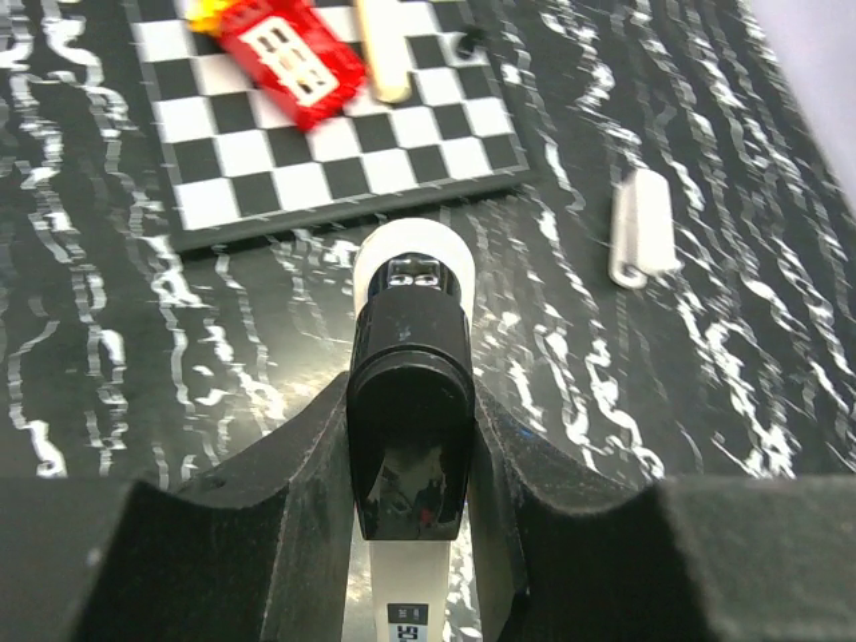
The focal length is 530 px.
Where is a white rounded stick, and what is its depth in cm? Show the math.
Position in the image: (384, 46)
Edge pixels: (365, 53), (406, 45)
Apparent span = √((406 - 365)² + (53 - 45)²) = 42 px
True span ≈ 3.5 cm
Distance = focal length · true span / apparent span = 530 · 3.5 / 42 = 44.2 cm
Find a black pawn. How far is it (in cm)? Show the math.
Position in the image: (471, 39)
Edge pixels: (460, 56), (480, 27)
Apparent span = √((480 - 460)² + (56 - 27)²) = 35 px
True span ≈ 3.0 cm
Distance = focal length · true span / apparent span = 530 · 3.0 / 35 = 45.4 cm
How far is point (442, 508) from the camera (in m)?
0.127
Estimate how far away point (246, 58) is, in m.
0.399
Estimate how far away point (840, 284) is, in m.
0.561
